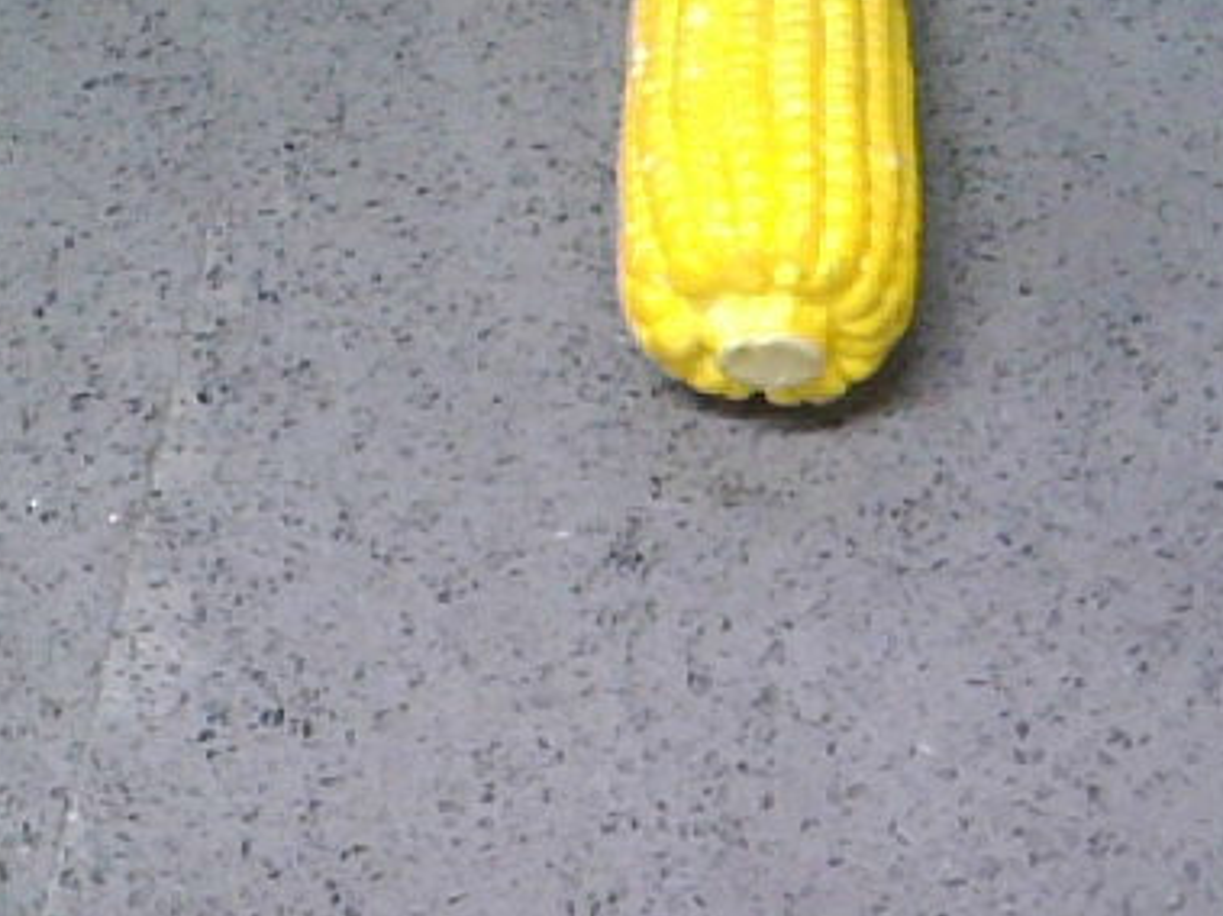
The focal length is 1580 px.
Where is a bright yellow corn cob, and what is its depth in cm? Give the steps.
Pixel: (772, 140)
Endpoints: (621, 158), (914, 158)
Size in pixels = 914 - 621 = 293 px
Actual size ≈ 5.0 cm
Depth = focal length * actual size / size in pixels = 1580 * 5.0 / 293 = 27.0 cm
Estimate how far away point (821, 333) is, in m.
0.260
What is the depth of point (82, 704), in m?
0.262
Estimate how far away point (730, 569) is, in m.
0.273
